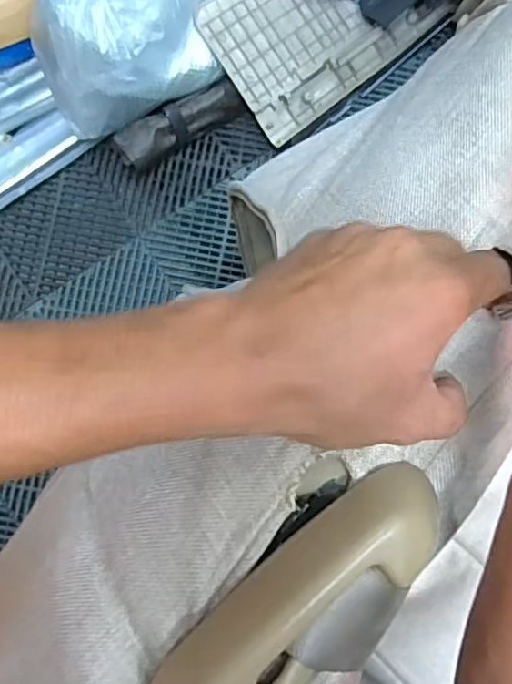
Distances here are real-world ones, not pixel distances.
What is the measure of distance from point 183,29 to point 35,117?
29.3cm

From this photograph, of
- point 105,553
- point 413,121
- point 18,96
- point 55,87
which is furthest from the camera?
point 18,96

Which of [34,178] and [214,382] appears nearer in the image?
[214,382]

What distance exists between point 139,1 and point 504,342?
0.726m

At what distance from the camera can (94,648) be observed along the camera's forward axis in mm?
280

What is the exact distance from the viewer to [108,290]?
971 millimetres

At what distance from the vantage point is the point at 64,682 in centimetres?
27.7

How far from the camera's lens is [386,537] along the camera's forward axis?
26.7 cm

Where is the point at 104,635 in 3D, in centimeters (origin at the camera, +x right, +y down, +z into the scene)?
(-6.7, 13.1, 28.2)

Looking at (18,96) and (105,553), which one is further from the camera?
(18,96)

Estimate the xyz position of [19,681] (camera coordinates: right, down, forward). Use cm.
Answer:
(-10.7, 15.4, 29.0)

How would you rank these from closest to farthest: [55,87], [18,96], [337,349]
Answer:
[337,349]
[55,87]
[18,96]

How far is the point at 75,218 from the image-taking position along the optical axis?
3.273 feet

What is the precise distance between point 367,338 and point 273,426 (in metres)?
0.046

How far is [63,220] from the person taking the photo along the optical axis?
39.27 inches

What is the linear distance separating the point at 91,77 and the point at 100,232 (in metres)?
0.254

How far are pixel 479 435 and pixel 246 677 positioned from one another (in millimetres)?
156

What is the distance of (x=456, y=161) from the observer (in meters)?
0.298

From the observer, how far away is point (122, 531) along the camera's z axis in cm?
30.1

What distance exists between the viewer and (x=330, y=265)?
0.225 m

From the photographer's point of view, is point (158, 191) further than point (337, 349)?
Yes

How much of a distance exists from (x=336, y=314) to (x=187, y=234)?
0.793 metres

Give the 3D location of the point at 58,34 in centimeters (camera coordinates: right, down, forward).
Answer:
(-26.3, -41.4, 79.6)
